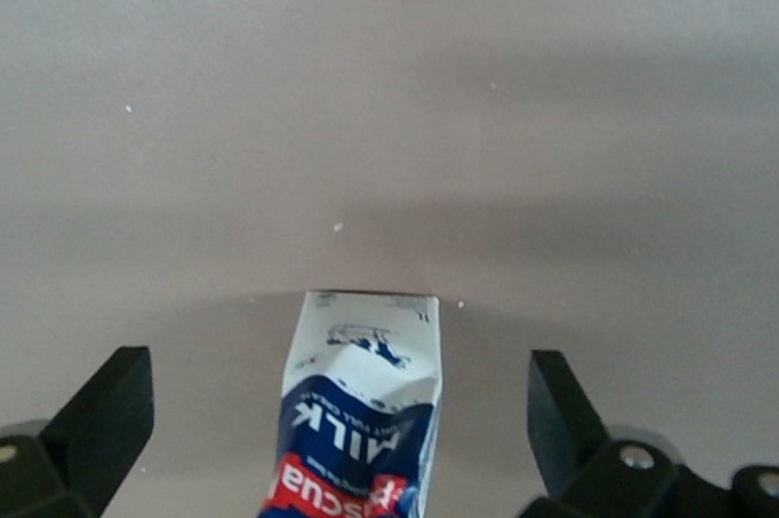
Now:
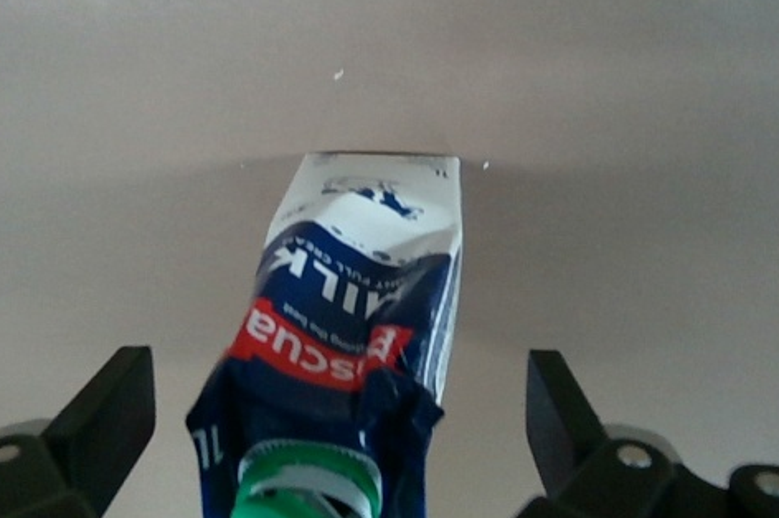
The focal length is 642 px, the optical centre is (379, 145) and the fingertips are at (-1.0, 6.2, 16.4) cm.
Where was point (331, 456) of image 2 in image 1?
out of view
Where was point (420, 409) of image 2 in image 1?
out of view
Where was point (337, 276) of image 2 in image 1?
[344, 426]
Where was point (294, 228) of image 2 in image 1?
[309, 382]
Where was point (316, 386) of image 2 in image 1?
out of view
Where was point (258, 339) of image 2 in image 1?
[291, 489]
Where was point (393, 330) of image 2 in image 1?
[391, 480]
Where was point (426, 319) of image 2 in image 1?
[416, 468]
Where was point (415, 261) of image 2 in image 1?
[405, 410]
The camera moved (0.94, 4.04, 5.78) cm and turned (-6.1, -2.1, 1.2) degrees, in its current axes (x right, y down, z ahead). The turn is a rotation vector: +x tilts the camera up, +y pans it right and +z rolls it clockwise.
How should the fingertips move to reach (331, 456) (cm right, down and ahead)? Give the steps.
Same point in image 1: out of view, so can't triangulate
Depth by eye ≈ 13.4 cm
Right of the camera = (x - centre x) × depth / focal length = (331 - 379) × 13.4 / 642 = -1.0 cm
Down from the camera = (y - centre y) × depth / focal length = (456 - 145) × 13.4 / 642 = 6.5 cm
From the fingertips = (right, down, depth) - fingertips = (-1.0, 6.5, 13.4) - (-1.0, 6.2, 16.4) = (0.0, 0.3, -3.0) cm
If I closed now, would that point be between the fingertips? maybe
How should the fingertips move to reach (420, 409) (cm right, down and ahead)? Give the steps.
Same point in image 1: out of view, so can't triangulate
Depth by eye ≈ 14.5 cm
Right of the camera = (x - centre x) × depth / focal length = (420 - 379) × 14.5 / 642 = 0.9 cm
Down from the camera = (y - centre y) × depth / focal length = (409 - 145) × 14.5 / 642 = 6.0 cm
From the fingertips = (right, down, depth) - fingertips = (0.9, 6.0, 14.5) - (-1.0, 6.2, 16.4) = (1.9, -0.2, -1.9) cm
If I closed now, would that point be between the fingertips? yes
